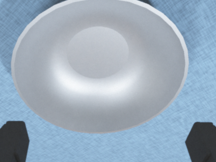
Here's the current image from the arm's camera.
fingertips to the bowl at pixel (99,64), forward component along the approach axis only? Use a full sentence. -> In the pointing direction, the distance still to close between the jaws and the bowl at pixel (99,64) is 6.6 in.
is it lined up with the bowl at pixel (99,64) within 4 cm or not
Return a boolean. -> false
